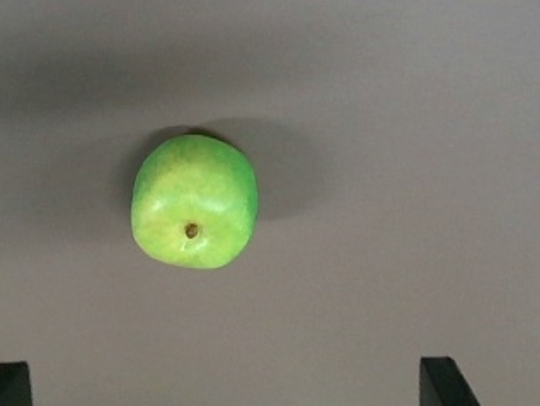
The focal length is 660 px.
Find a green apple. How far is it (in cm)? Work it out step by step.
Location: (195, 188)
Opposite edges: (184, 264), (205, 137)
Apparent span = √((205 - 184)² + (264 - 137)²) = 129 px
Physical span ≈ 7.9 cm
Depth = focal length × physical span / apparent span = 660 × 7.9 / 129 = 40.4 cm
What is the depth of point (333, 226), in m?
0.469
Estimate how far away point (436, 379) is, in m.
0.136
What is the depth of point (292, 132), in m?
0.432
